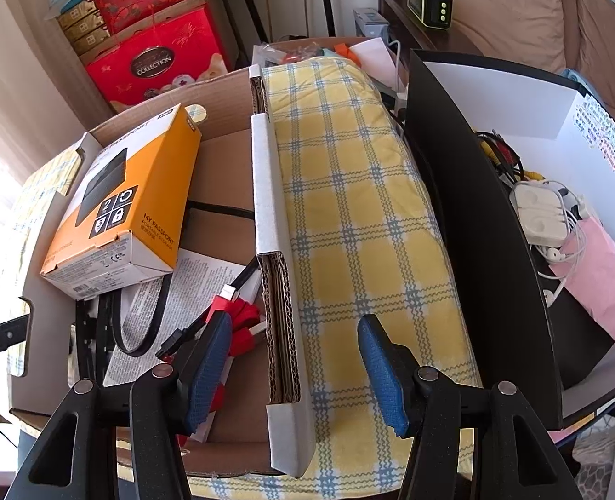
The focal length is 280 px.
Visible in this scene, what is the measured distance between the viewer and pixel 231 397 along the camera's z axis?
0.13 meters

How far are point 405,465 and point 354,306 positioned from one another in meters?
0.09

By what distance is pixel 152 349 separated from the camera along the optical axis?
13.9cm

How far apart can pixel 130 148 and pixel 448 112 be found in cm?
24.2

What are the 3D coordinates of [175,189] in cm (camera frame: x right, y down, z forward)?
(-8.3, -3.8, 16.2)

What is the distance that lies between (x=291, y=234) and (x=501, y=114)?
1.069ft

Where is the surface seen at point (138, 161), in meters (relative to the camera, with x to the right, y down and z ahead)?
(-0.107, -0.056, 0.150)

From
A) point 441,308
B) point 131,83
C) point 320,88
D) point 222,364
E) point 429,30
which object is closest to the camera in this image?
point 222,364

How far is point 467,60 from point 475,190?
0.614 feet

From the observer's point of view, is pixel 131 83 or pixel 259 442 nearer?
pixel 259 442

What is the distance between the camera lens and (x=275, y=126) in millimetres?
237

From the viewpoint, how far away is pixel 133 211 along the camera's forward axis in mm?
119

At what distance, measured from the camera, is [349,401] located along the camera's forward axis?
0.422 ft

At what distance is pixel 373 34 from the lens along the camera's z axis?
2.055ft

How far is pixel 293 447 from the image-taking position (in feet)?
0.23

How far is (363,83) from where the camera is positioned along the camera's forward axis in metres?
0.26

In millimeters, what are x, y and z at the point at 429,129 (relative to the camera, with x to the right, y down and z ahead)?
(117, -113, 234)

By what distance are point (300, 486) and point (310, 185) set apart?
190 millimetres

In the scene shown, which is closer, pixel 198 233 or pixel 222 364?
pixel 222 364

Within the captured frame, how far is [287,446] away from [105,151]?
0.26m

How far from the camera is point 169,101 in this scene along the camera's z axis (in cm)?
19.7

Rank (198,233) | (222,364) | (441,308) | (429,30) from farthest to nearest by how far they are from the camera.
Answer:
(429,30) → (198,233) → (441,308) → (222,364)

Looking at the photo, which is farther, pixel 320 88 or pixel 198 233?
pixel 320 88
